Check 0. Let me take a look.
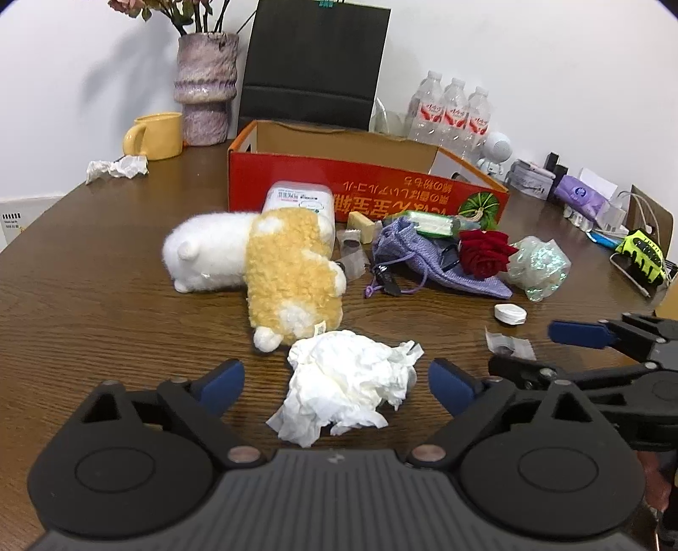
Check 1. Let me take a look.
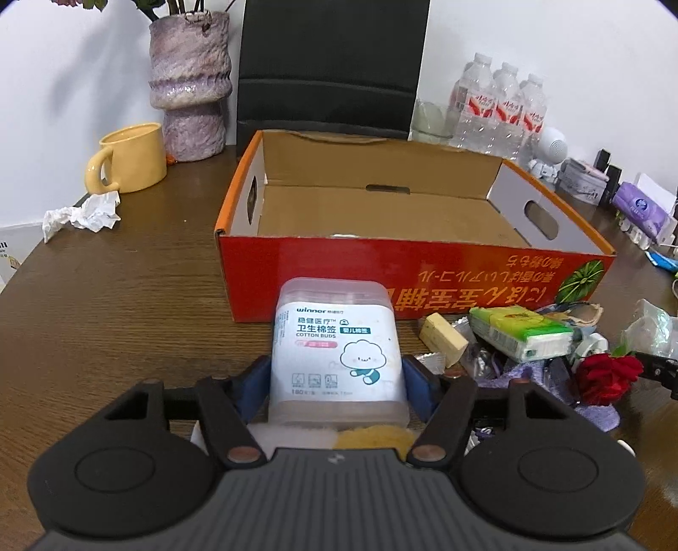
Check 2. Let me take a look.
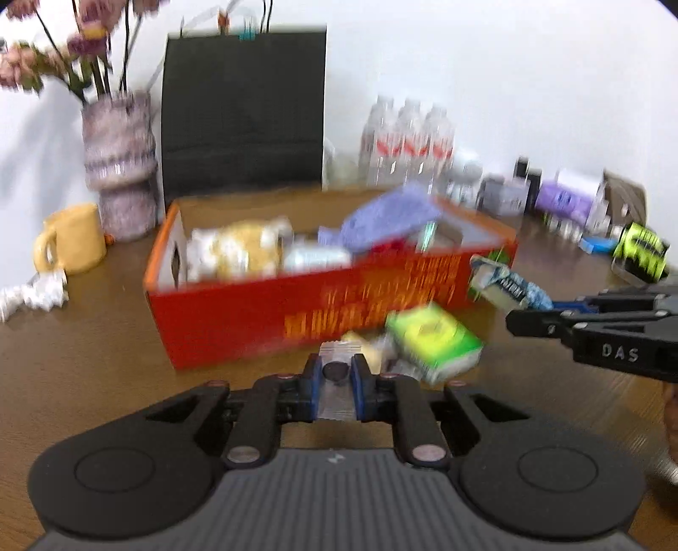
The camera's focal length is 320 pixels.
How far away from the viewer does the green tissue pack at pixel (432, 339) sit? 22.3 cm.
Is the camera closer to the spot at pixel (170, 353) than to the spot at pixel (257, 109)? Yep.
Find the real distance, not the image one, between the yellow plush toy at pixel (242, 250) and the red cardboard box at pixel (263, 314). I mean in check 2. 6.2 cm.
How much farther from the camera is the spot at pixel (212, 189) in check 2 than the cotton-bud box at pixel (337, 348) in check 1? 30.8 cm.
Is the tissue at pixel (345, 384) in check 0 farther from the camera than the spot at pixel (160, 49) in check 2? Nope.
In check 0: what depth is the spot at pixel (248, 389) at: 16.5 cm.
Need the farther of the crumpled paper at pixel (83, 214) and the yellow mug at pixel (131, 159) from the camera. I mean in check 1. The yellow mug.
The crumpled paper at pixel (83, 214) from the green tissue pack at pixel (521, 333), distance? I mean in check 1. 43.3 cm.
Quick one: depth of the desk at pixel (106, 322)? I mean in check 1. 19.1 cm.
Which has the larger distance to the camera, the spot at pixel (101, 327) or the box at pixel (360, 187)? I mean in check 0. The box at pixel (360, 187).
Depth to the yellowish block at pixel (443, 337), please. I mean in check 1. 18.9 cm.
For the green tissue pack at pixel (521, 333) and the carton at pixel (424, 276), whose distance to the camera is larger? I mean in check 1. The carton.
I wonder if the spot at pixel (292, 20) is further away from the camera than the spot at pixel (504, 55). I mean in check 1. Nope.
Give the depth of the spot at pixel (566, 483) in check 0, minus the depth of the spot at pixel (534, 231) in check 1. -28.4 cm.
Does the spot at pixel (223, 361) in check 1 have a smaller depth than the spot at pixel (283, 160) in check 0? Yep.
